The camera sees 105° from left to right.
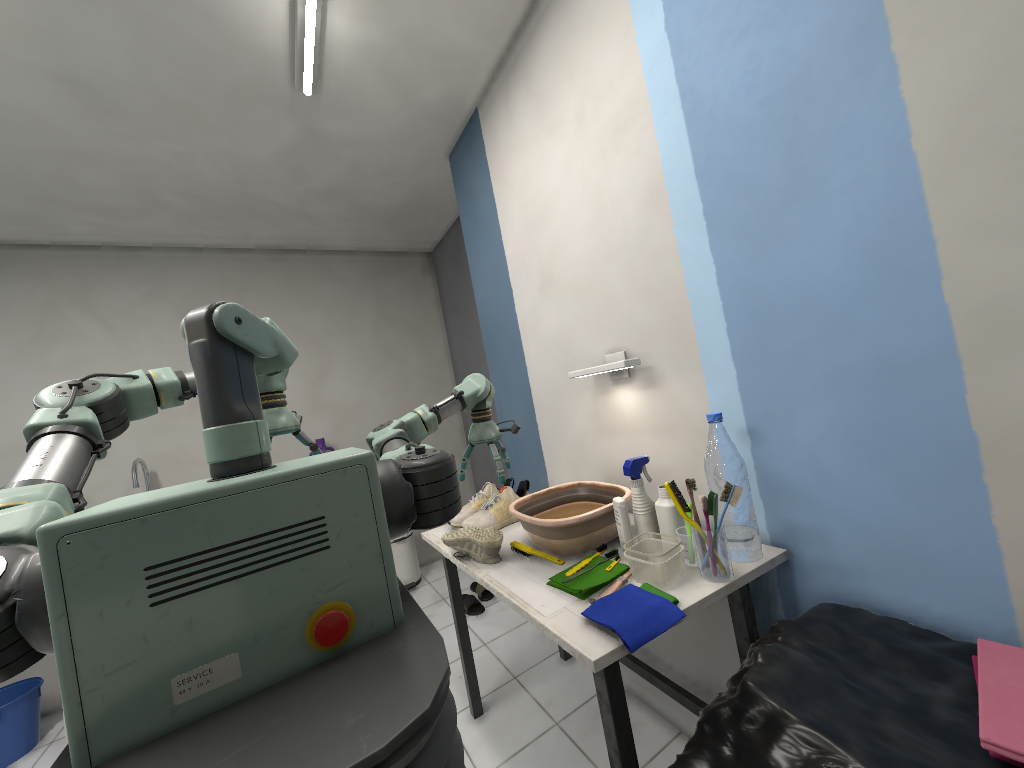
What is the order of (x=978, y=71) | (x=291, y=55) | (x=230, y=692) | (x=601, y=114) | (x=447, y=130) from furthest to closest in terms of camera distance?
(x=447, y=130) > (x=291, y=55) > (x=601, y=114) > (x=978, y=71) > (x=230, y=692)

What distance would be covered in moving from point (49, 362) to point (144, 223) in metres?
0.926

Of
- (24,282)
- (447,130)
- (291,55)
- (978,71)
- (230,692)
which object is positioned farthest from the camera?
(24,282)

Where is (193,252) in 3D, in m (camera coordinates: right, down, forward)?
(-2.062, -0.851, 2.522)

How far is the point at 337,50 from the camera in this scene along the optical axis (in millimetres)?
1383

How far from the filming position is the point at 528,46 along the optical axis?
140.7 centimetres

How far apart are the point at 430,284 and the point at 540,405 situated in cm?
202.2

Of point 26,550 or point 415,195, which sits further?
point 415,195

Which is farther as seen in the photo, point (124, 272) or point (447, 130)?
point (124, 272)

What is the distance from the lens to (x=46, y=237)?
213.5 centimetres

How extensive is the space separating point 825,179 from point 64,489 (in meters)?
1.277

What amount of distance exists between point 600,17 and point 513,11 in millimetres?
425

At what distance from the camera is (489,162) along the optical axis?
175.0cm

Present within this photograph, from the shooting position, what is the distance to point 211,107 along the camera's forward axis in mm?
1517

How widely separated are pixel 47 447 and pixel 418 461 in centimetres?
48.8

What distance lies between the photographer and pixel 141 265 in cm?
238.8

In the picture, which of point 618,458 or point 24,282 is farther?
point 24,282

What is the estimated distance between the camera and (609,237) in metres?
1.217

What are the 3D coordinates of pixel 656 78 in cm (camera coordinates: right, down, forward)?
(37.2, -78.6, 100.3)

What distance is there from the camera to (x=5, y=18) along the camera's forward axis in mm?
1104

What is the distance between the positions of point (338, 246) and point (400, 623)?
3.010 metres

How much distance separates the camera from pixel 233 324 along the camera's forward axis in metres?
0.454

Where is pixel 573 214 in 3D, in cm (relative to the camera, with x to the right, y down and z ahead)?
(21.1, -58.3, 133.9)
